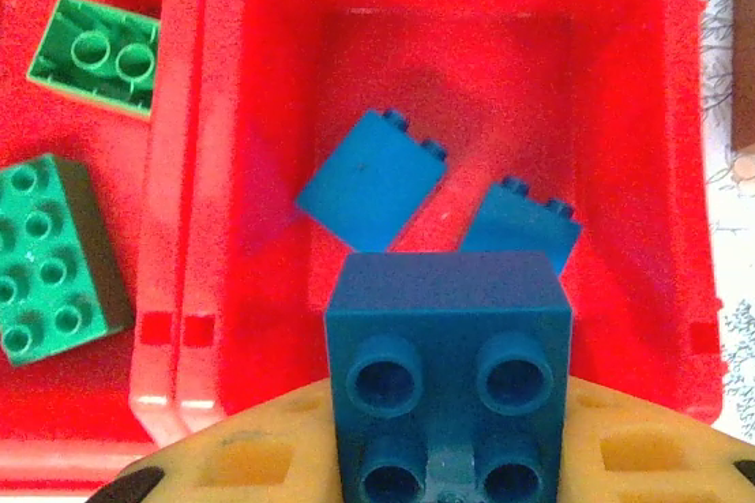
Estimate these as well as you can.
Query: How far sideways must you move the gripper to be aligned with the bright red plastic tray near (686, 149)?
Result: 57 mm to the right
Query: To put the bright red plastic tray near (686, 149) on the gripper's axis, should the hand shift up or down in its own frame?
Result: up
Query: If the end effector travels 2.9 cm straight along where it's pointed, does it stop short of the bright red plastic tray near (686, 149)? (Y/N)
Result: Y
